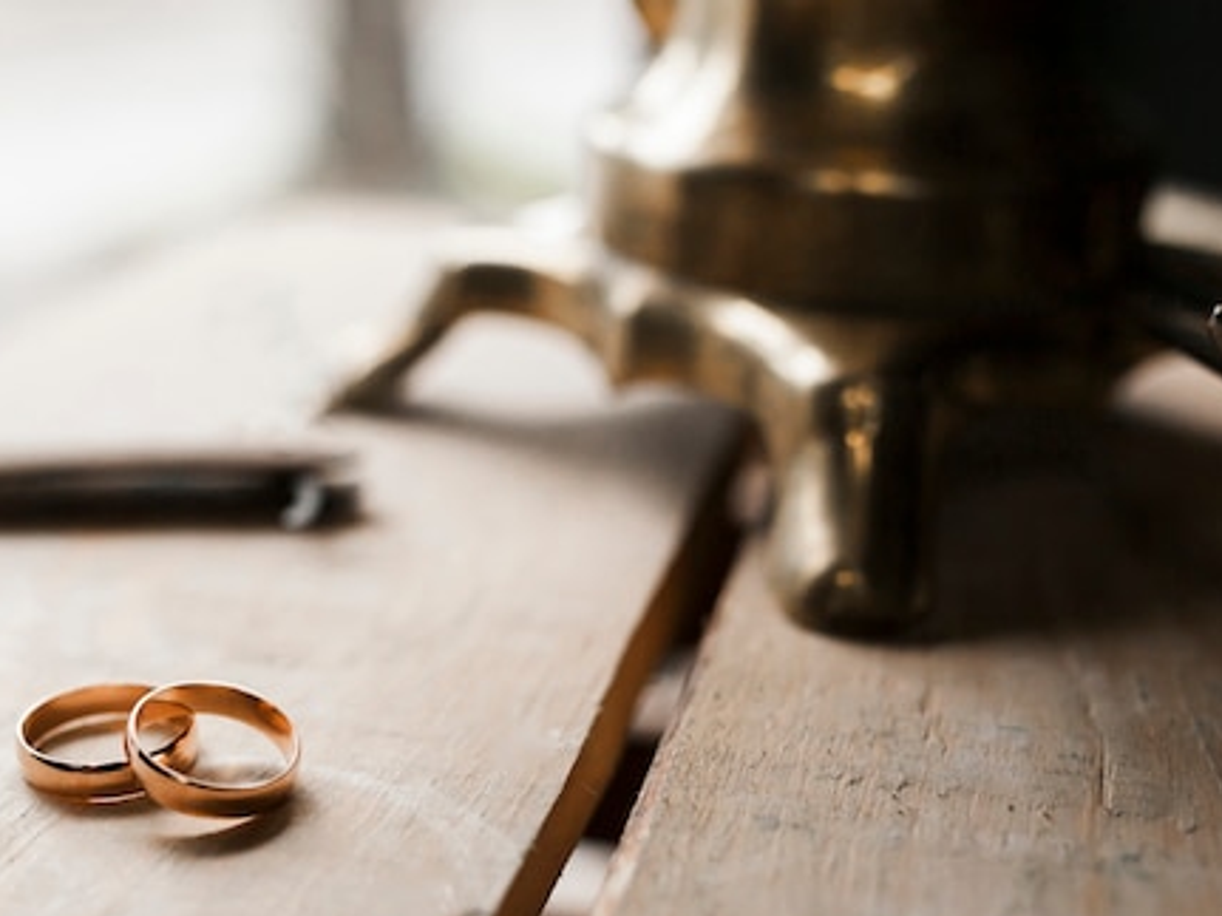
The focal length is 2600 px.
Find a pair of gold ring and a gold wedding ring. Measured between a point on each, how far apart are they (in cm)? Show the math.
Pair of gold ring: at (154, 747), depth ≈ 31.5 cm
Gold wedding ring: at (100, 718), depth ≈ 32.7 cm
Gap across the image ≈ 0.8 cm
Depth gap = 32.7 - 31.5 = 1.2 cm
Distance = sqrt(gap across the image^2 + depth gap^2) = sqrt(0.8^2 + 1.2^2) = 1.4 cm
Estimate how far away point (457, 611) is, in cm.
35.1
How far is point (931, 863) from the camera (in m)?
0.289
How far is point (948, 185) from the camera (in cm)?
35.7
